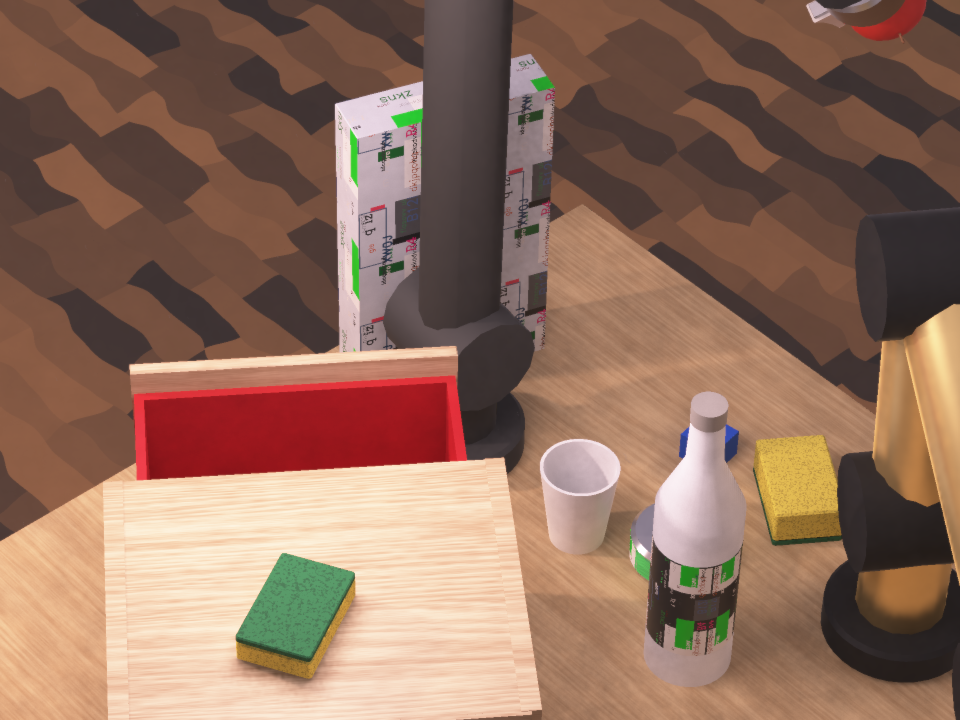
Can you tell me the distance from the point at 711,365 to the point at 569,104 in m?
1.564

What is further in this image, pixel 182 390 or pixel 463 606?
pixel 182 390

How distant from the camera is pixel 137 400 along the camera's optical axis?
8.640 ft

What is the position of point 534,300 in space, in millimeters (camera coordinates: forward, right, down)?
(3013, 51, -56)

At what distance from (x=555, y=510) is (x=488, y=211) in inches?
11.12

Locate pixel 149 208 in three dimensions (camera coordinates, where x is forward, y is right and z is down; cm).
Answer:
(438.7, -45.2, -20.7)

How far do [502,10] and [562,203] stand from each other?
71.47 inches

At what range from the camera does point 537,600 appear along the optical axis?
2.826 metres

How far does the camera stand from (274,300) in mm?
4254

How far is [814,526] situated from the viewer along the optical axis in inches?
112.84

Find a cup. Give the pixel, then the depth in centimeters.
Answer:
(578, 493), 288.5 centimeters

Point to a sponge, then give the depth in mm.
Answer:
(295, 615), 2374 mm

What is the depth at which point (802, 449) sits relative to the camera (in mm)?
2912

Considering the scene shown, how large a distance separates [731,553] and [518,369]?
31.2 cm

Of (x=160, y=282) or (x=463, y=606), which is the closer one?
(x=463, y=606)

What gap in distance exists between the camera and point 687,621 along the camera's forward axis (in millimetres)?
2698

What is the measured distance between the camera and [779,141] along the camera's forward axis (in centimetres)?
451.4

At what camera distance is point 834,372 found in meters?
4.170

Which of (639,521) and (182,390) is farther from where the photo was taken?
(639,521)
